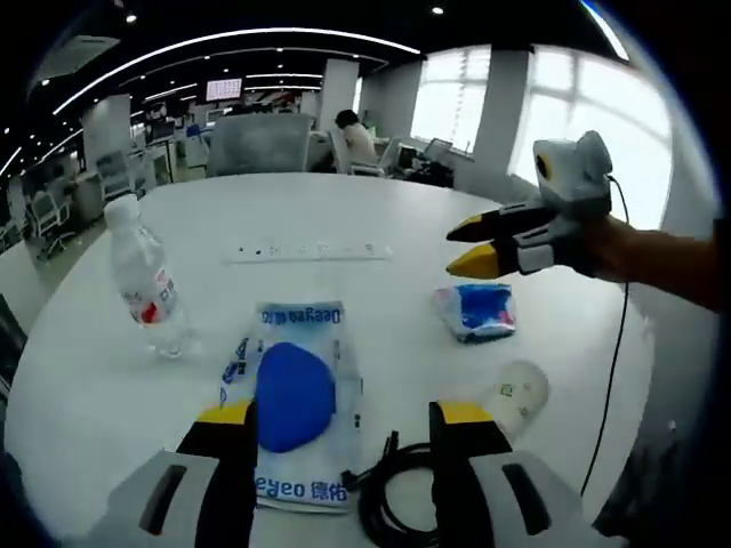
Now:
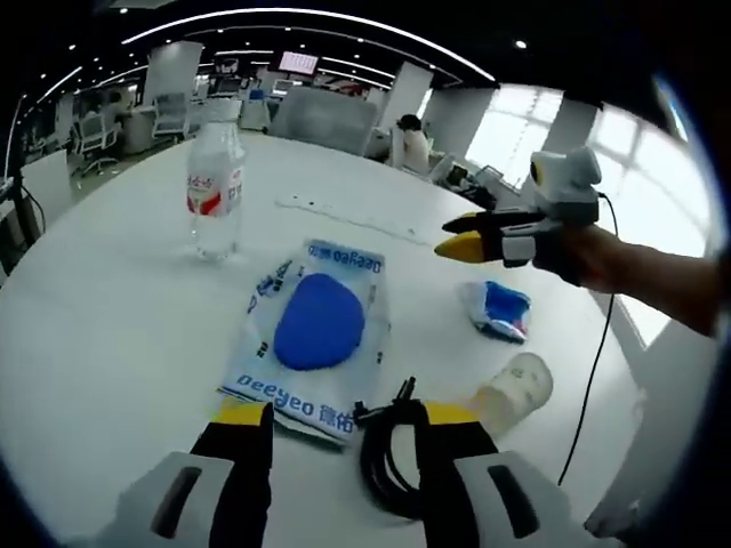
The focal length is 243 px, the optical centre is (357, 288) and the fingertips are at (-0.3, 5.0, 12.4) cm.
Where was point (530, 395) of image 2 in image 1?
[524, 408]
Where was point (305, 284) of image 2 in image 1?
[268, 360]
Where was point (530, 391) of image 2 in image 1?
[523, 404]
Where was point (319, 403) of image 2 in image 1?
[309, 481]
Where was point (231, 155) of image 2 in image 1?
[147, 258]
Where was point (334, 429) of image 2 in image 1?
[328, 501]
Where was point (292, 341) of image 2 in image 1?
[271, 425]
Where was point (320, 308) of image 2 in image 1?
[288, 382]
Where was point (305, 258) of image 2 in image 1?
[261, 329]
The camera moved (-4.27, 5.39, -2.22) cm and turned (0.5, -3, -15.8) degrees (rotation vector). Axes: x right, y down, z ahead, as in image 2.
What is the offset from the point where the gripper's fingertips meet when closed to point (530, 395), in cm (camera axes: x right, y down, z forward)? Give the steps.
Same point in image 1: (524, 408)
Lens distortion: too large to triangulate
Depth ≈ 17.8 cm
Right of the camera ≈ 17.2 cm
Down from the camera ≈ 10.6 cm
From the fingertips = (right, down, depth) − fingertips = (17.2, 10.6, 17.8) − (-0.3, 5.0, 12.4) = (17.5, 5.6, 5.4) cm
Between the fingers? no
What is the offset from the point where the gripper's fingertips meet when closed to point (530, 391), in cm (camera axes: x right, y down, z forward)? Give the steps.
Same point in image 1: (523, 404)
Lens distortion: too large to triangulate
Depth ≈ 18.0 cm
Right of the camera ≈ 17.3 cm
Down from the camera ≈ 10.2 cm
From the fingertips = (right, down, depth) − fingertips = (17.3, 10.2, 18.0) − (-0.3, 5.0, 12.4) = (17.6, 5.2, 5.6) cm
Between the fingers? no
